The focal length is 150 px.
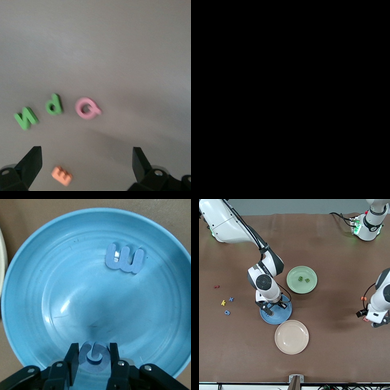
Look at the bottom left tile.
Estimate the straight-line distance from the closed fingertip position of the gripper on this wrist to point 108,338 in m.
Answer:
0.024

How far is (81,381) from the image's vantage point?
0.180 metres

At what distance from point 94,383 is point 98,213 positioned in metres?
0.181

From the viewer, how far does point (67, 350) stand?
0.186m

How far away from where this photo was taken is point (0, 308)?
192mm

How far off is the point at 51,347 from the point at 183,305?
0.155m

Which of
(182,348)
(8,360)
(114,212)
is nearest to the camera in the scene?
(114,212)

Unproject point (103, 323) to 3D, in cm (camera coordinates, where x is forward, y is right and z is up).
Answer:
(17.6, 0.9, -3.3)

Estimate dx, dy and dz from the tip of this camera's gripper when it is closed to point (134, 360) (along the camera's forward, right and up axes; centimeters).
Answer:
(1.1, 4.7, -1.6)

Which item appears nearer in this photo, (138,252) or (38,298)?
(138,252)

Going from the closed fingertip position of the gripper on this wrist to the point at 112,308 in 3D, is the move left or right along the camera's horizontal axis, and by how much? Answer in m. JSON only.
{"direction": "right", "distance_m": 0.020}

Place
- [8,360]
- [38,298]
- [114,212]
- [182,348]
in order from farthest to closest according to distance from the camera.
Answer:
[8,360] > [38,298] > [182,348] > [114,212]

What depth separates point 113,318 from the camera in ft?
0.567

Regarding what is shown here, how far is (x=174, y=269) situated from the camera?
0.480 ft

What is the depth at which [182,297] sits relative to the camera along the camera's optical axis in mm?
149

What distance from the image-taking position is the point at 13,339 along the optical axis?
6.66 inches

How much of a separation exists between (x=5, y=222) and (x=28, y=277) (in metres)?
0.067

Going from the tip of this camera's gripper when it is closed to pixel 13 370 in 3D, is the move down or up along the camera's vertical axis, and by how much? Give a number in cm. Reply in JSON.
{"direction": "down", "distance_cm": 4.0}

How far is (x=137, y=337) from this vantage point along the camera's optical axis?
0.570 ft

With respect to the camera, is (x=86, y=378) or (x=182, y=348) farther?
(x=86, y=378)

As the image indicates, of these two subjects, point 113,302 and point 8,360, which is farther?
point 8,360

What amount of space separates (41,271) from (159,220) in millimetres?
133

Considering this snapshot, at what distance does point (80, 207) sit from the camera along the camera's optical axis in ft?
0.525

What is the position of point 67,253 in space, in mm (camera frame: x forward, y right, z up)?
(163, -29, 43)

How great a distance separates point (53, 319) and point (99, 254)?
3.61 inches

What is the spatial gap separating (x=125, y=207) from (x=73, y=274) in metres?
0.087

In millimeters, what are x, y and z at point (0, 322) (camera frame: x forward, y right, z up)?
(196, -117, -35)
